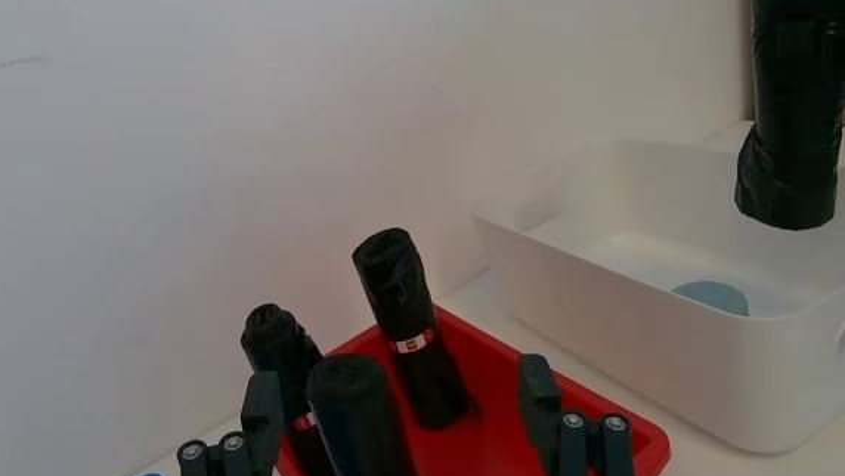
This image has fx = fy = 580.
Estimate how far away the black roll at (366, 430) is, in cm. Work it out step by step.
Actual size ≈ 4.0 cm
Opposite edges: (324, 445), (401, 419)
Size in the image = √((401 - 324)² + (445 - 419)²) = 81 px
Distance = focal length · actual size / size in the image = 580 · 4.0 / 81 = 28.6 cm
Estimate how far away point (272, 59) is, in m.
0.502
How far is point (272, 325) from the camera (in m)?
0.358
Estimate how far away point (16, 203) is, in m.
0.425
